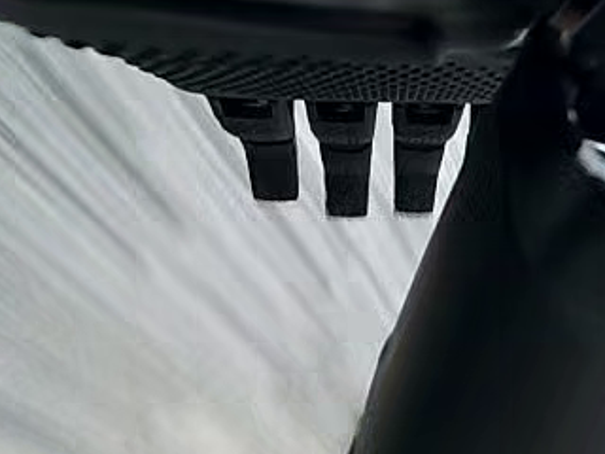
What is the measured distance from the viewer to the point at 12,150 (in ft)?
2.016

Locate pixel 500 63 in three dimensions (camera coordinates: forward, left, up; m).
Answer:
(0.072, -0.026, 0.022)

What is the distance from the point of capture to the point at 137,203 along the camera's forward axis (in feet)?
2.270

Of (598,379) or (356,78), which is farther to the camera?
(356,78)

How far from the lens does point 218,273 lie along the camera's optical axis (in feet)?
2.544

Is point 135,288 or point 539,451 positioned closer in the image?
point 539,451

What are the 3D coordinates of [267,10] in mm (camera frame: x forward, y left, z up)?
(60, 3, 22)

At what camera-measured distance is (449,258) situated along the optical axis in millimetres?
58

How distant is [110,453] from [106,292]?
0.672 feet

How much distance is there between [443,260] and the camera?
6.0 centimetres

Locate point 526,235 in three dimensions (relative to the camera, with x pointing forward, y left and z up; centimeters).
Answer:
(5.0, -2.0, -0.1)

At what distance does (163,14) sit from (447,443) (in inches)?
2.12

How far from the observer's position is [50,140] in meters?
0.629

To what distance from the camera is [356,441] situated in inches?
3.01

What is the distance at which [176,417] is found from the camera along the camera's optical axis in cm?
79.2

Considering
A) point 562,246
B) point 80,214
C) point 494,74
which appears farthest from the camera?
point 80,214

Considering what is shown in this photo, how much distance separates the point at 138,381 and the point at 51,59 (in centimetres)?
37.9

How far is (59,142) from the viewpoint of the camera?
2.081ft

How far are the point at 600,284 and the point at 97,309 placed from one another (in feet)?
2.306

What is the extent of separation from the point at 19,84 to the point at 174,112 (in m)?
0.151

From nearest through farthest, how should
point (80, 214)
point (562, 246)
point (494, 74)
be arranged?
point (562, 246) < point (494, 74) < point (80, 214)

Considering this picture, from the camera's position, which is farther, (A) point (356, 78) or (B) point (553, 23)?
(A) point (356, 78)
